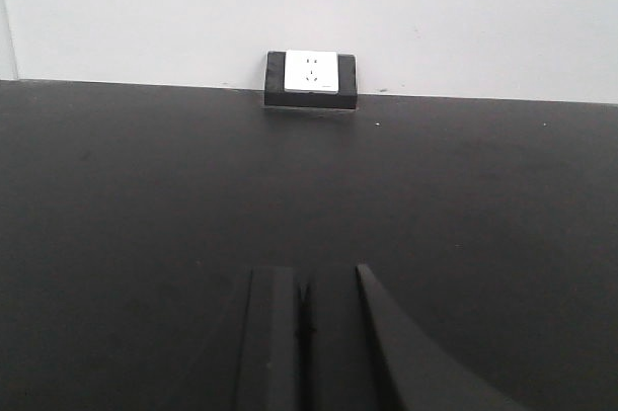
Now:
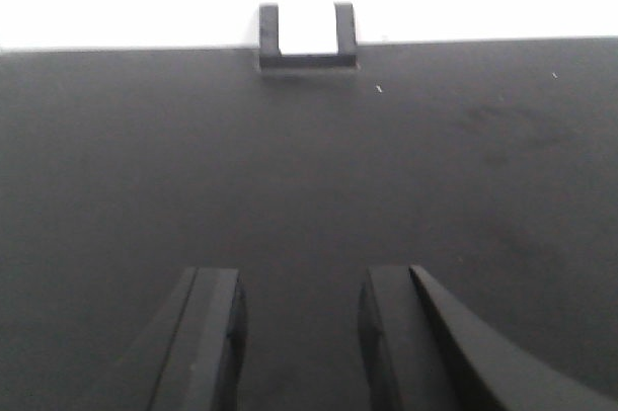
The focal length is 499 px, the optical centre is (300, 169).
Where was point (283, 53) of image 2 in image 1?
[286, 89]
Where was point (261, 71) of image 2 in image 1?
[266, 106]
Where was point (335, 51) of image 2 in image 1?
[336, 91]
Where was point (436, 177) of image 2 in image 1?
[432, 186]
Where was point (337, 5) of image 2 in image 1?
[340, 56]
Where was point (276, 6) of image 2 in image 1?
[283, 53]
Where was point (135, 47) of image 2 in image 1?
[147, 84]
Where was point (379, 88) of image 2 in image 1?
[377, 124]
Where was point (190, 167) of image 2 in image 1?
[190, 166]
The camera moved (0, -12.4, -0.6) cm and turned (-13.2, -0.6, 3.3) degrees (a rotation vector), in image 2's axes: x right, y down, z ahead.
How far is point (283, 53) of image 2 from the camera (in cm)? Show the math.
Same point in image 1: (286, 89)
Lens distortion: small
With the camera's turn undone = (286, 89) rotated by (13.2, 0.6, -3.3) degrees = (282, -35)
Parallax in y = -35 - 53 = -88 px
Pixels from centre = -35 - 169 = -204 px
Depth = (focal length * move down - pixels from centre * move ahead) / parallax = (499 * (-12.4) - (-204) * (-0.6)) / (-88) = (-6187.6 - 122.4) / (-88) = -6310 / (-88) = 71.7 cm
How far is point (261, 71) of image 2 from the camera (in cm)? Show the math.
Same point in image 1: (266, 106)
Lens distortion: small
With the camera's turn undone = (266, 106) rotated by (13.2, 0.6, -3.3) degrees = (262, -14)
Parallax in y = -14 - 71 = -85 px
Pixels from centre = -14 - 169 = -183 px
Depth = (focal length * move down - pixels from centre * move ahead) / parallax = (499 * (-12.4) - (-183) * (-0.6)) / (-85) = (-6187.6 - 109.8) / (-85) = -6297.4 / (-85) = 74.1 cm
